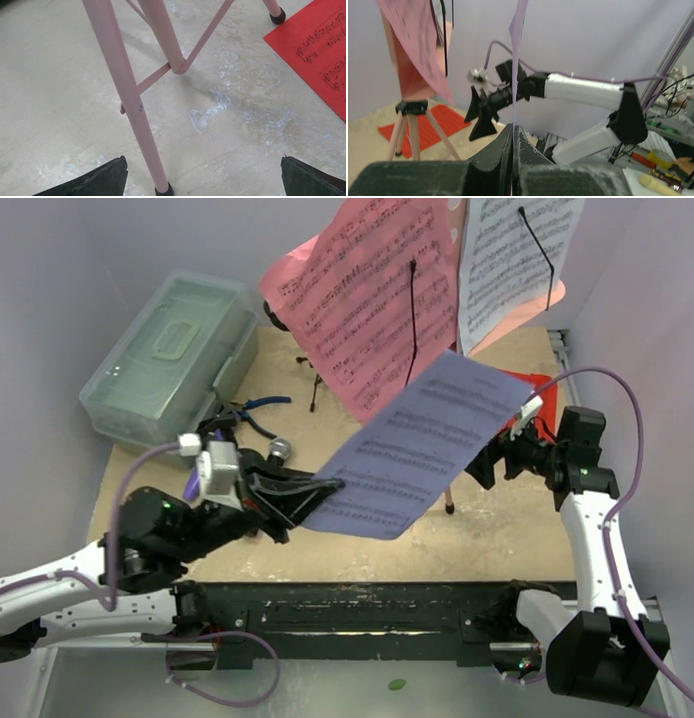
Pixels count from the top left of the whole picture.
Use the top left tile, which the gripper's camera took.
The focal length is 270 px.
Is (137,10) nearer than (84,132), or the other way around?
(84,132)

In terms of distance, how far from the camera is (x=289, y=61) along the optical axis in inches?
13.00

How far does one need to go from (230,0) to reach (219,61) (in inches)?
4.60

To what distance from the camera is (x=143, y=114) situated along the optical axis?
0.654ft

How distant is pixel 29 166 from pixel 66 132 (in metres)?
0.06

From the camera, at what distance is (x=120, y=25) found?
0.40 metres

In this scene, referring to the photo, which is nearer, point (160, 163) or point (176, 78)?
point (160, 163)

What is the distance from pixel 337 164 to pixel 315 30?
176 mm

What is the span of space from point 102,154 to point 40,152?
0.275ft

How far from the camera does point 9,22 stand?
0.44 m

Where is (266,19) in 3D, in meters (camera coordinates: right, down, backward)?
(0.130, -0.109, -0.357)

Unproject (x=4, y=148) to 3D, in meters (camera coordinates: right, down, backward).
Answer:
(-0.216, 0.065, -0.374)

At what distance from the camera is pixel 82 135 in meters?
0.36

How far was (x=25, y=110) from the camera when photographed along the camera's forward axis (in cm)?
38.6

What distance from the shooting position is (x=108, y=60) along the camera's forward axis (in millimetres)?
162

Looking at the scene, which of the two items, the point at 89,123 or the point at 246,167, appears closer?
the point at 246,167

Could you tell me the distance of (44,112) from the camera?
1.242ft
